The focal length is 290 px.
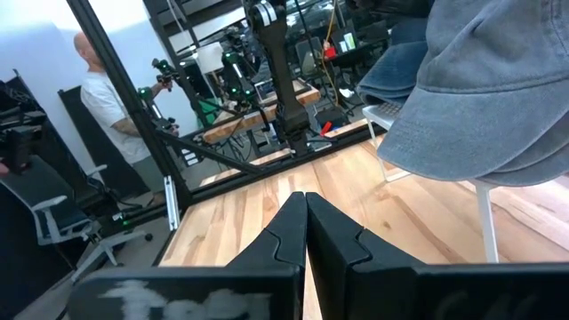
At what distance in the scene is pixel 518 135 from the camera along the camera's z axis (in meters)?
0.218

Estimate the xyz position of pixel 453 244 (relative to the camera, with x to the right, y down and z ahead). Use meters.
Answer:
(0.227, 0.114, 0.389)

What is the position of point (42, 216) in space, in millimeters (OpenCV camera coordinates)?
(-2058, 476, 2401)

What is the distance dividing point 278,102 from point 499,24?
0.568 meters

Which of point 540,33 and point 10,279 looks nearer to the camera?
point 540,33

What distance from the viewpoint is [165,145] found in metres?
0.829

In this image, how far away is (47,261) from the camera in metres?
2.530

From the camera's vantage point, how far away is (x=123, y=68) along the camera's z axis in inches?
29.45

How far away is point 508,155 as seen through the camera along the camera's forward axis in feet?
0.722

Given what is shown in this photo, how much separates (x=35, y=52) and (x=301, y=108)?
376.1cm

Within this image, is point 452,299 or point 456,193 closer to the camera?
point 452,299

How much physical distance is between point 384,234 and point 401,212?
0.197 feet

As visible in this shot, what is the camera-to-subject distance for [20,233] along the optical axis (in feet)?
7.942

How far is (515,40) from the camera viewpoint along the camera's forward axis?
223 millimetres

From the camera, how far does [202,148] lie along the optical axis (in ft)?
2.734

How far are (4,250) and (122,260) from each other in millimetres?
864

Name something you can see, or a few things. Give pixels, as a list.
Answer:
- person (112,101)

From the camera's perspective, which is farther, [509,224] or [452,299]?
[509,224]
